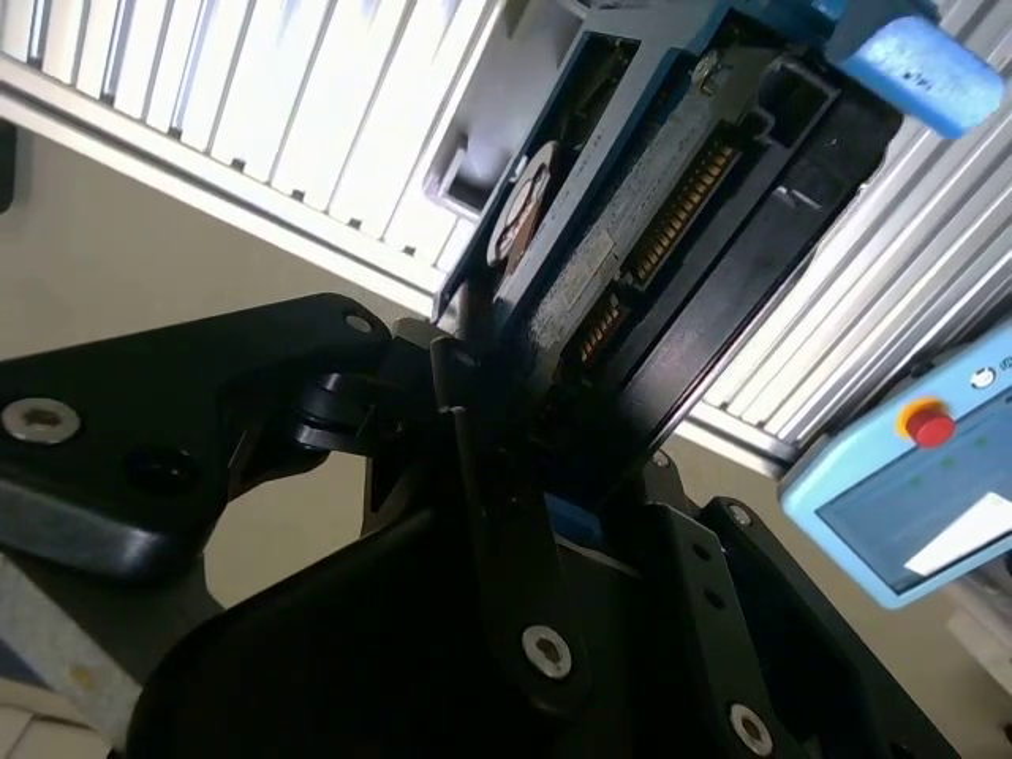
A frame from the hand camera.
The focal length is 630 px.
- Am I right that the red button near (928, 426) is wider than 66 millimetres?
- no
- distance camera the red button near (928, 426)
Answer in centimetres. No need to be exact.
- 46 centimetres, roughly.
